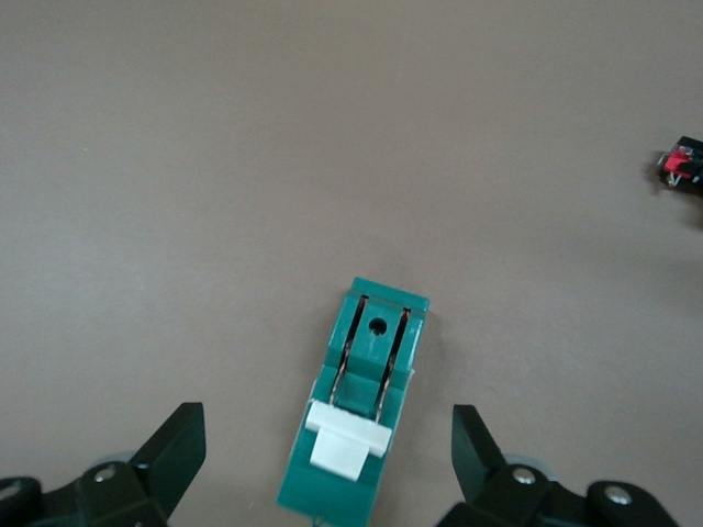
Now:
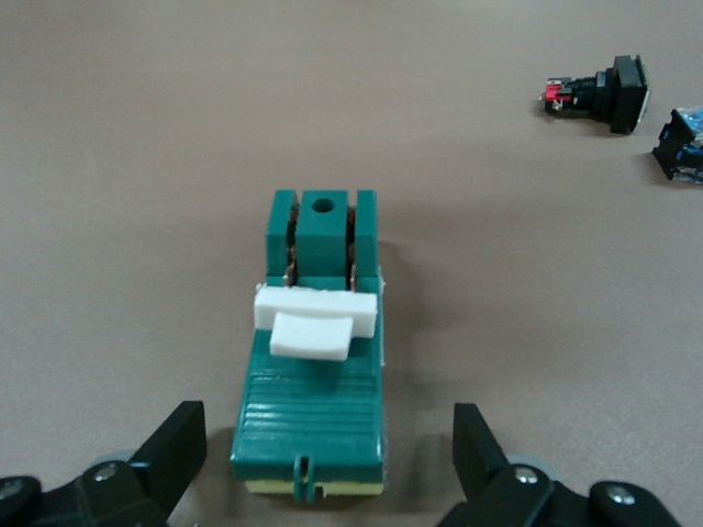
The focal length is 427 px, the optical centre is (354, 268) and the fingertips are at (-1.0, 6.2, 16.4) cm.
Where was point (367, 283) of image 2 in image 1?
[395, 394]
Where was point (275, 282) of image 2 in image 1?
[327, 372]
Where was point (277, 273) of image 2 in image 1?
[332, 365]
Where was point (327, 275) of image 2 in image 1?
[368, 378]
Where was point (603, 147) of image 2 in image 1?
[696, 247]
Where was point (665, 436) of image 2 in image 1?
out of view
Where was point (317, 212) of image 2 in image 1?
[372, 331]
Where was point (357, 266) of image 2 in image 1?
[391, 378]
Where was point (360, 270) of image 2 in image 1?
[393, 381]
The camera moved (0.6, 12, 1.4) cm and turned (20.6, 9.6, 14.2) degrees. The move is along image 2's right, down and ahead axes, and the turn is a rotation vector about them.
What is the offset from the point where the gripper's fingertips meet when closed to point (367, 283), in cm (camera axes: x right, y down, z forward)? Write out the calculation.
Same point in image 1: (395, 394)
Lens distortion: small
Without the rotation = (395, 394) rotated by (-20.6, -9.6, -14.2) degrees = (381, 578)
Disparity in y = 578 - 283 = 295 px
Pixels from centre = 578 - 268 = 310 px
Depth = (focal length × move down - pixels from centre × move ahead) / disparity = (427 × 12 - 310 × 1.4) / 295 = (5124 - 434) / 295 = 4690 / 295 = 15.9 cm
Right of the camera = (x - centre x) × depth / focal length = (367 - 354) × 15.9 / 427 = 0.5 cm
Down from the camera = (y - centre y) × depth / focal length = (283 - 268) × 15.9 / 427 = 0.6 cm
Offset = (right, down, depth) - fingertips = (0.5, 0.6, 15.9) - (-1.0, 6.2, 16.4) = (1.5, -5.6, -0.5) cm
Between the fingers? no
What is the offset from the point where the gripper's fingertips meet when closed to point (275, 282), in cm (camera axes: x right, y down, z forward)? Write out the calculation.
Same point in image 1: (327, 372)
Lens distortion: small
Without the rotation = (327, 372) rotated by (-20.6, -9.6, -14.2) degrees = (296, 577)
Disparity in y = 577 - 282 = 295 px
Pixels from centre = 577 - 268 = 309 px
Depth = (focal length × move down - pixels from centre × move ahead) / disparity = (427 × 12 - 309 × 1.4) / 295 = (5124 - 432.6) / 295 = 4691.4 / 295 = 15.9 cm
Right of the camera = (x - centre x) × depth / focal length = (275 - 354) × 15.9 / 427 = -2.9 cm
Down from the camera = (y - centre y) × depth / focal length = (282 - 268) × 15.9 / 427 = 0.5 cm
Offset = (right, down, depth) - fingertips = (-2.9, 0.5, 15.9) - (-1.0, 6.2, 16.4) = (-1.9, -5.7, -0.5) cm
Between the fingers? no
